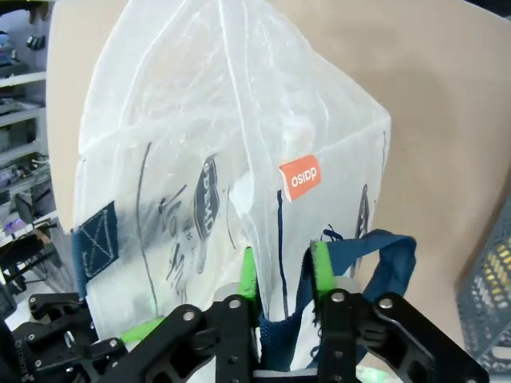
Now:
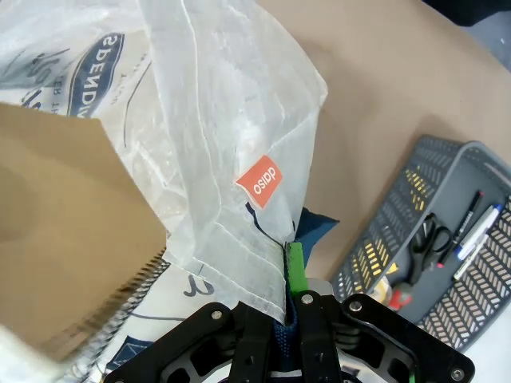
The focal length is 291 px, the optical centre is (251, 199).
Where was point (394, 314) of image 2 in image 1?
on the gripper
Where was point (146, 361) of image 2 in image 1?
on the gripper
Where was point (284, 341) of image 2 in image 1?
on the gripper
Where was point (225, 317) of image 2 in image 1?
on the gripper
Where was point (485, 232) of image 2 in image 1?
out of view
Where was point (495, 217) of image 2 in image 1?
out of view
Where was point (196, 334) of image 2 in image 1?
on the gripper
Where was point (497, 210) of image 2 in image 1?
out of view
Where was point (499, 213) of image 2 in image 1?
out of view
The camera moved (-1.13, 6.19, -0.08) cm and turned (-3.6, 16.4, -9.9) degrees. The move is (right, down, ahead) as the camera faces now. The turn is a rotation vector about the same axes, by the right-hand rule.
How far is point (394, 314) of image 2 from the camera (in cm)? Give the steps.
Same point in image 1: it moves with the camera, so can't triangulate
Depth by eye ≈ 8.5 cm
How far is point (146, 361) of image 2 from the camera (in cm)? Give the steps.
Same point in image 1: it moves with the camera, so can't triangulate
Depth by eye ≈ 7.4 cm
